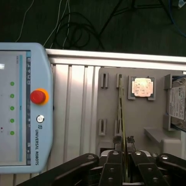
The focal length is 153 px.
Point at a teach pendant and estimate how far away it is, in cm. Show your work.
Pixel: (19, 109)
Endpoints: (22, 43), (22, 173)
Span in the image = 173 - 43 = 130 px
Real span ≈ 29.2 cm
Depth = focal length × real span / span in the image = 153 × 29.2 / 130 = 34.4 cm
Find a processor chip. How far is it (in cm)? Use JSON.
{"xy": [142, 87], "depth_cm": 35.8}
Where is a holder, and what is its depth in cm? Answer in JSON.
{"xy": [150, 120], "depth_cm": 36.9}
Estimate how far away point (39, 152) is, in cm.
34.0
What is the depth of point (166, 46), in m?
1.215
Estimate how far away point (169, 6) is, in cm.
118.0
